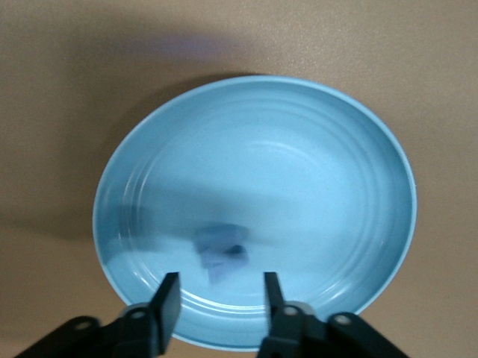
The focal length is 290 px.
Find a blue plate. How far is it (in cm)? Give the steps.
Pixel: (299, 171)
Endpoints: (101, 266), (404, 153)
Apparent size = √((404 - 101)² + (266 - 153)²) = 323 px
True size ≈ 19.1 cm
Distance = focal length · true size / apparent size = 290 · 19.1 / 323 = 17.1 cm
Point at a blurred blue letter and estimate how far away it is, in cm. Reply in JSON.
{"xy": [220, 250], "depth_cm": 20.0}
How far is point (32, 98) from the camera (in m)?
0.161
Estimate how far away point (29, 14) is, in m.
0.145
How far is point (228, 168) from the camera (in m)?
0.179
